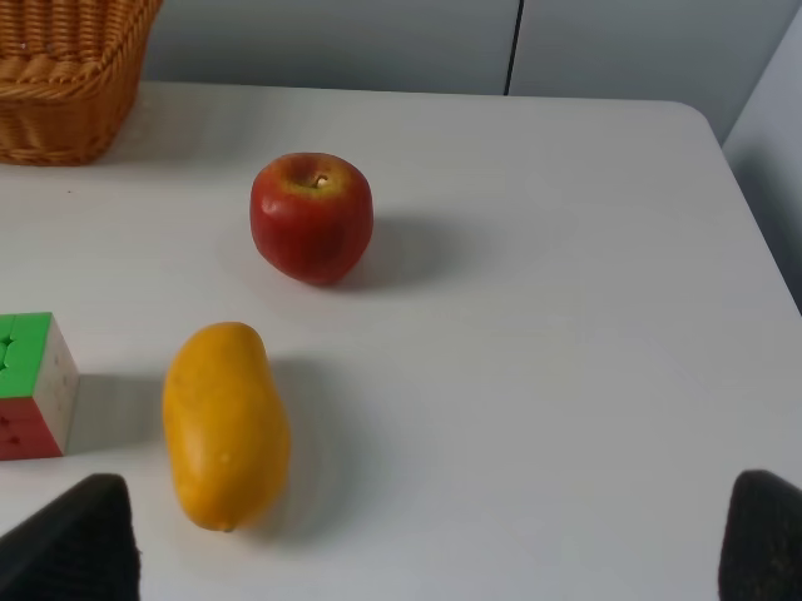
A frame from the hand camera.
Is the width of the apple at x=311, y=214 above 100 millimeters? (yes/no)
no

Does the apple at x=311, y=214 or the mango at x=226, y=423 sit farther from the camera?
the apple

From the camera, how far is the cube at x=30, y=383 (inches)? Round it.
roughly 14 inches

